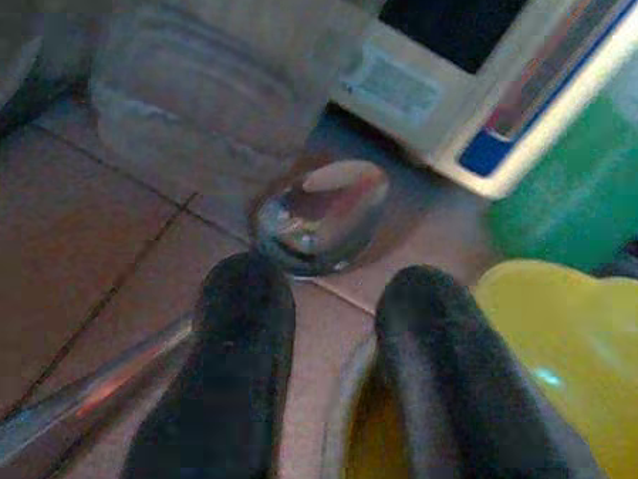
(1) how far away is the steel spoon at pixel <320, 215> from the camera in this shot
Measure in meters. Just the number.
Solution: 0.229
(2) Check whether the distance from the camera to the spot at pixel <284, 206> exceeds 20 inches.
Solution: Nope
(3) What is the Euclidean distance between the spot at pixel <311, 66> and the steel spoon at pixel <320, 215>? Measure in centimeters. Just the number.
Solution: 6.1
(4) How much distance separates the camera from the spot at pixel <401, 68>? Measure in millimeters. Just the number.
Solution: 247
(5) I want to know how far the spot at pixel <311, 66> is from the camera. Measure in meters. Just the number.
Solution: 0.235
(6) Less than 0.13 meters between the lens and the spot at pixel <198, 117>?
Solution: Nope
